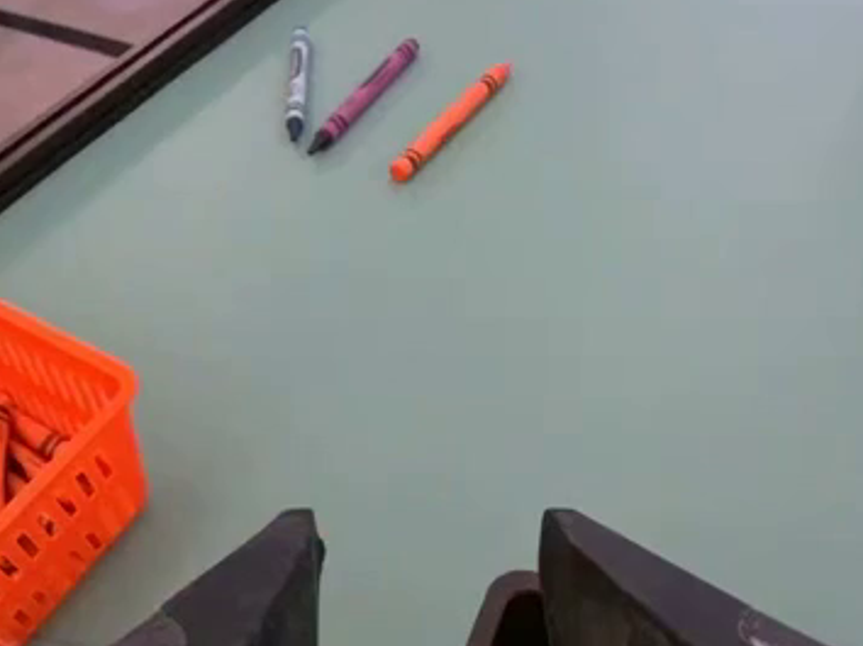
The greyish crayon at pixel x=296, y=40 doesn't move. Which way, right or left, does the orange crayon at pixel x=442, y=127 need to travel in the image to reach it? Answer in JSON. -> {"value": "left"}
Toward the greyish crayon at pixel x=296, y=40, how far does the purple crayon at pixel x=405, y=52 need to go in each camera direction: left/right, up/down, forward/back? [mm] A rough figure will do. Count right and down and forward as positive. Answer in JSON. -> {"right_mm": -51, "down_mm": -14, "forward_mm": 18}
